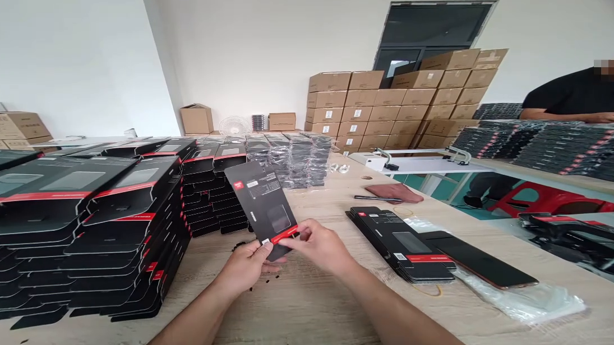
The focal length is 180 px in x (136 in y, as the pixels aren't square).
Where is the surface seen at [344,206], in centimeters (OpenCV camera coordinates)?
(11.9, 15.7, 66.7)

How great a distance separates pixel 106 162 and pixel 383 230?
0.63 metres

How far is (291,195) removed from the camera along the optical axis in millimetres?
704

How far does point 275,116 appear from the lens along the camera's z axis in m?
2.40

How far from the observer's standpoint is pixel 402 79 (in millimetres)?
2606

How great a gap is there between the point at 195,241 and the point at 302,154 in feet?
1.65

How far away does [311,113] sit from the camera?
2356 mm

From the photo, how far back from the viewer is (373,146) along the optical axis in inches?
113.21

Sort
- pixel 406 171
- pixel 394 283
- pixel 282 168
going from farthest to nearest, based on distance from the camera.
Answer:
1. pixel 406 171
2. pixel 282 168
3. pixel 394 283

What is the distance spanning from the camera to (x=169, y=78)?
162.7 cm

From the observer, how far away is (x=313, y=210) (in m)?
0.62

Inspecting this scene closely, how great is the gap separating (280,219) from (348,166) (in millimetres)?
786

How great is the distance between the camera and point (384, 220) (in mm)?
554

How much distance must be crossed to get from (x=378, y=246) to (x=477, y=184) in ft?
8.11

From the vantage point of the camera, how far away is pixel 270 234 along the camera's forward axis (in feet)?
1.13

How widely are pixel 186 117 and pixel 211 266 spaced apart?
7.608 feet

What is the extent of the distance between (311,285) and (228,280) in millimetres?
178

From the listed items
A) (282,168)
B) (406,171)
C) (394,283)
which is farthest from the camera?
(406,171)

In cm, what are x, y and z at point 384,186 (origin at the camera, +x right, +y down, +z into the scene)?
(29.2, 7.8, 82.4)

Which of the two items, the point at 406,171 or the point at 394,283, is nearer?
the point at 394,283

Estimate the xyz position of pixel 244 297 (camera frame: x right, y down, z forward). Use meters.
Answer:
(-0.110, 0.301, 0.299)
